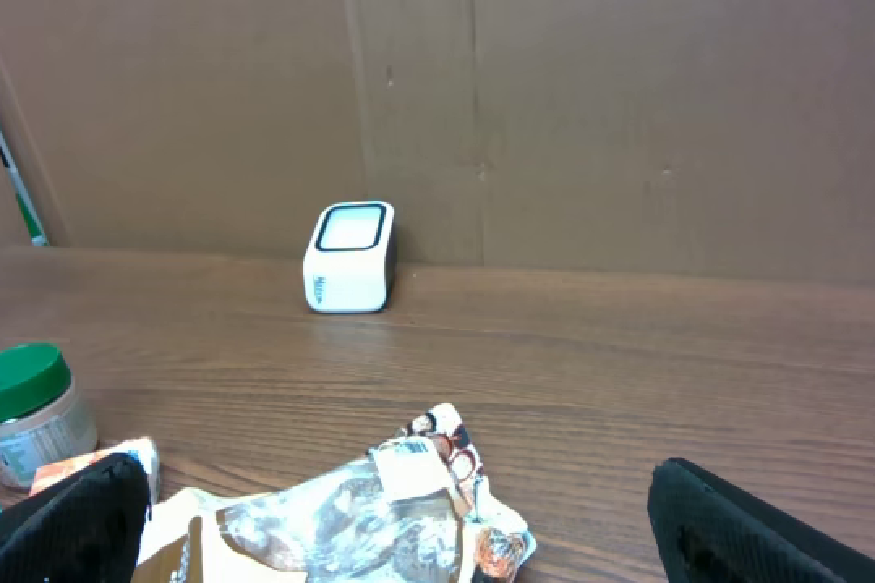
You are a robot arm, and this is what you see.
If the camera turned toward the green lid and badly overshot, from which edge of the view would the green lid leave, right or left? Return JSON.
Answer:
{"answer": "right"}
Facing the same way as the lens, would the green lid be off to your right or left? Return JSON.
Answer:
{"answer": "left"}
